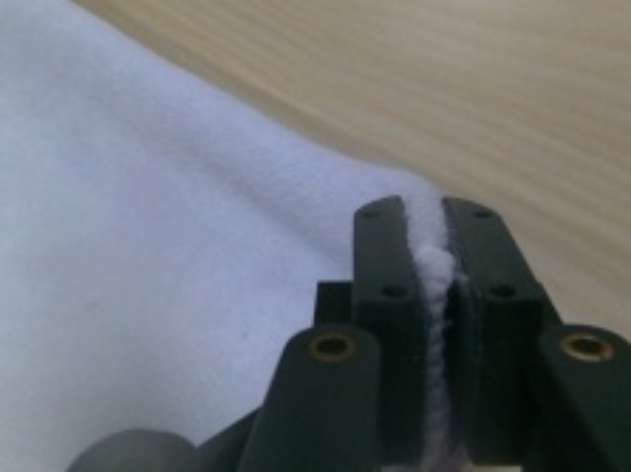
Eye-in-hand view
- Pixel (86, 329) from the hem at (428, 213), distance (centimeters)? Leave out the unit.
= 10.1
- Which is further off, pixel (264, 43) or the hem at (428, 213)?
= pixel (264, 43)
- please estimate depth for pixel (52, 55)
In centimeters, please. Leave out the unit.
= 21.4
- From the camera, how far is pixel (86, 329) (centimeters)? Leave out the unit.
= 16.7
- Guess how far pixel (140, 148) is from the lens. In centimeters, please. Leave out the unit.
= 19.0
